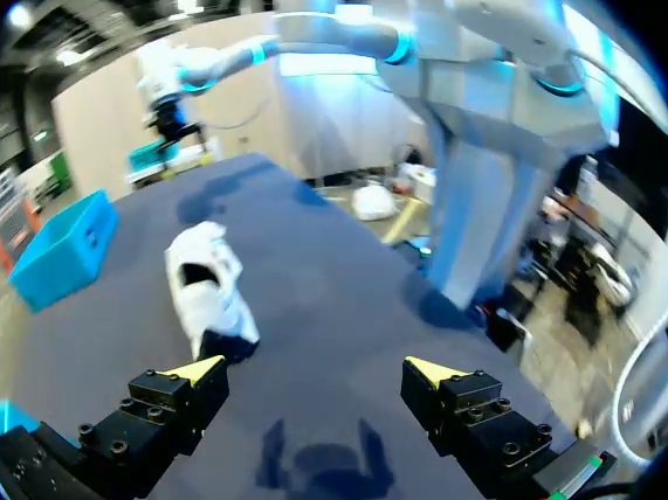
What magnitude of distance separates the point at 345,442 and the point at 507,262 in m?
0.667

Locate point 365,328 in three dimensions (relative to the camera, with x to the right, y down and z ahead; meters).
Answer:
(0.045, 0.109, 0.329)

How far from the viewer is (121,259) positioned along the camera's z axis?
44.9cm

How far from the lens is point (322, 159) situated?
248.8cm

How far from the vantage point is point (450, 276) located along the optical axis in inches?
27.79

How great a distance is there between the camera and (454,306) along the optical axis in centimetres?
35.7

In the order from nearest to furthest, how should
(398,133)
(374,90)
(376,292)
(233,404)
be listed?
(233,404) → (376,292) → (374,90) → (398,133)

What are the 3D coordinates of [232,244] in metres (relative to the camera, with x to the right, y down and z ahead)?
(-0.212, -0.013, 0.488)

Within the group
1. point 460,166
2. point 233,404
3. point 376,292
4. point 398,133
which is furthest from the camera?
point 398,133

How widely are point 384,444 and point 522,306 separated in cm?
160.6

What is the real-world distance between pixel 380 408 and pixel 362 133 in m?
2.725

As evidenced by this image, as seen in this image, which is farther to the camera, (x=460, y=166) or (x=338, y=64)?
(x=338, y=64)

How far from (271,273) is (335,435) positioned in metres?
0.282

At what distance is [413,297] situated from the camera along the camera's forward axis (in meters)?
0.375

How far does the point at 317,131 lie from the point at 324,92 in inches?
16.27

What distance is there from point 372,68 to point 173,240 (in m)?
1.839

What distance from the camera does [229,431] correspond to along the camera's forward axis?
0.667ft

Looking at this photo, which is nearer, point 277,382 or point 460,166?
point 277,382

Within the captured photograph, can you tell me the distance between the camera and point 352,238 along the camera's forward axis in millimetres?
503

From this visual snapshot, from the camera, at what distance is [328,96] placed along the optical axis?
2.083 meters

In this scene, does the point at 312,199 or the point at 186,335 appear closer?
the point at 186,335

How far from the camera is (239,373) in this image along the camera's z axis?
26.7 cm

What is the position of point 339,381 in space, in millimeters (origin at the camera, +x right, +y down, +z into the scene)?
(9, 156, 266)
